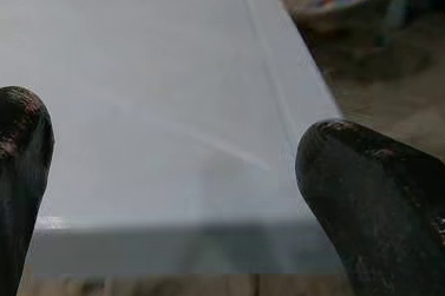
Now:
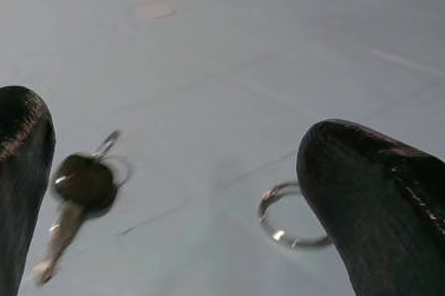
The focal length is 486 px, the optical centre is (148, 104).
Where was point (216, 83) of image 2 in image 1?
out of view
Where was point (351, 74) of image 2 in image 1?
[70, 33]
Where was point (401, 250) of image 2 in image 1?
on the gripper
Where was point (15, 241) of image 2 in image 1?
on the gripper
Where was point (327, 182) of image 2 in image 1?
on the gripper
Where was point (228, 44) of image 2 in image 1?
out of view
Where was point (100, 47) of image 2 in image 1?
out of view
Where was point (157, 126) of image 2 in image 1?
out of view
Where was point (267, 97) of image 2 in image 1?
out of view
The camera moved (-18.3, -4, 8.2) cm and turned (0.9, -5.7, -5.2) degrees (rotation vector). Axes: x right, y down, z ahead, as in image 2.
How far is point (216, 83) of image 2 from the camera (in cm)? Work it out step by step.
Same point in image 1: out of view, so can't triangulate
Depth by eye ~ 39.2 cm
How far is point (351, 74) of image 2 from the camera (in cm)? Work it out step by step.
Same point in image 1: (70, 33)
Lens distortion: small
Corrected for the turn = (70, 33) rotated by (-0.9, 5.7, 5.2) degrees = (125, 37)
Disparity in x = 125 - 351 = -226 px
Pixels from centre = 125 - 148 = -23 px
Depth = (focal length * move right - pixels from centre * move ahead) / disparity = (486 * (-18.3) - (-23) * 8.2) / (-226) = (-8893.8 - (-188.6)) / (-226) = -8705.2 / (-226) = 38.5 cm
